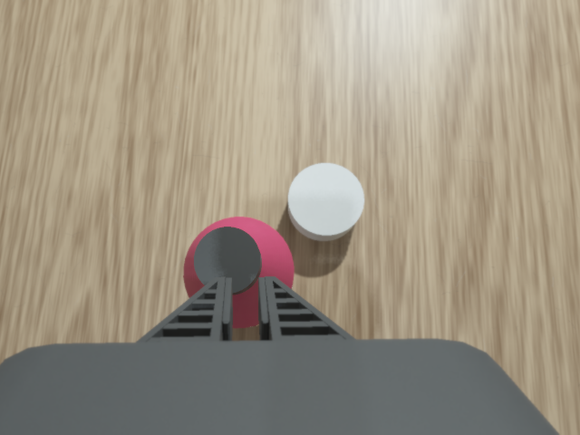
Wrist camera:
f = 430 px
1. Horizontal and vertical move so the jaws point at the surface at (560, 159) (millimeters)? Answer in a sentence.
For the TCP to aim directly at the surface at (560, 159), the required in-plane correction is 251mm to the right and 2mm up.
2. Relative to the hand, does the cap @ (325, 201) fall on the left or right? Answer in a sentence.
With the gripper as reference, the cap @ (325, 201) sits to the right.
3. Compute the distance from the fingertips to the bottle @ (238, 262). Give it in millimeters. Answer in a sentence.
The distance from the fingertips to the bottle @ (238, 262) is 53mm.
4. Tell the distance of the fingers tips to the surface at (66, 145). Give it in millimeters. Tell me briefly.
Distance from the fingertips to the surface at (66, 145): 305mm.
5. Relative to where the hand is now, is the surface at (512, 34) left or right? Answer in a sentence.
The surface at (512, 34) lies to the gripper's right.
